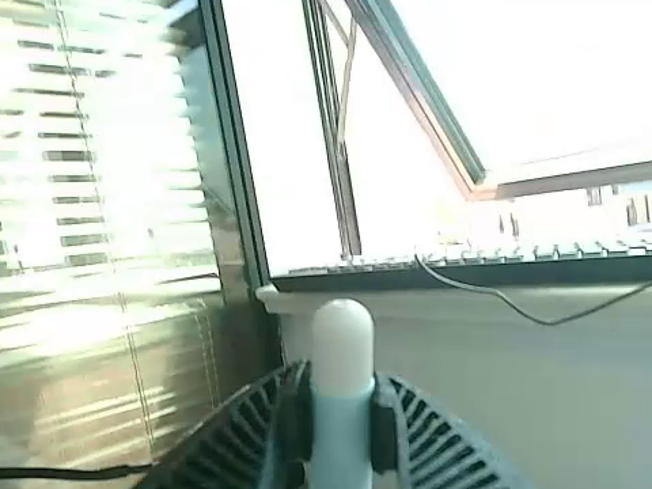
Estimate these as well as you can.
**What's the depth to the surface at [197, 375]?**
0.802 metres

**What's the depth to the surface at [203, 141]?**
0.829 metres

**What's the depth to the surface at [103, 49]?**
0.765 metres

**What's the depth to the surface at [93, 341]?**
0.737 metres

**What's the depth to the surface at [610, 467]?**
0.499 metres

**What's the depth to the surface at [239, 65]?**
0.856 metres

